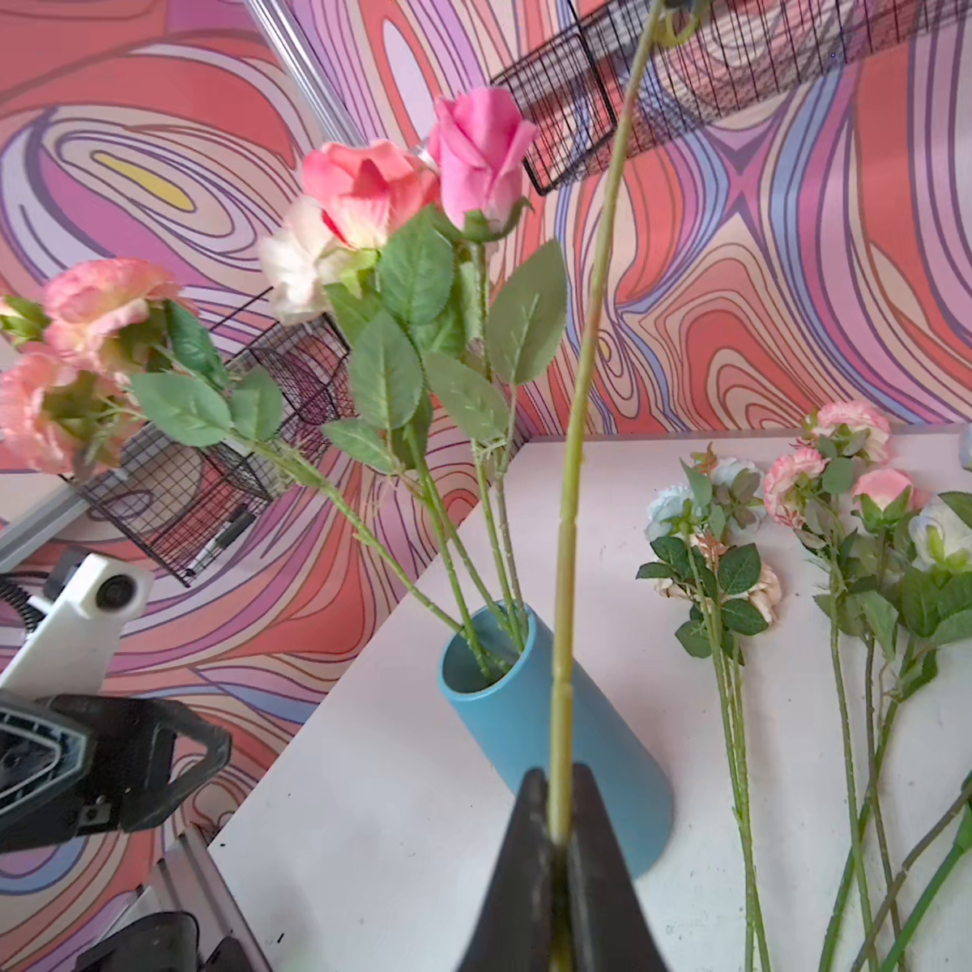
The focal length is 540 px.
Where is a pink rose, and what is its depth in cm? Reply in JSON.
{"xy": [373, 187], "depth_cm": 28.1}
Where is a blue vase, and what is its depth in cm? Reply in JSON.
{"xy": [502, 710], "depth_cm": 31.9}
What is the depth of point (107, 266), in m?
0.313
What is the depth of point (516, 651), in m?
0.365
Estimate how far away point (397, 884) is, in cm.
49.9
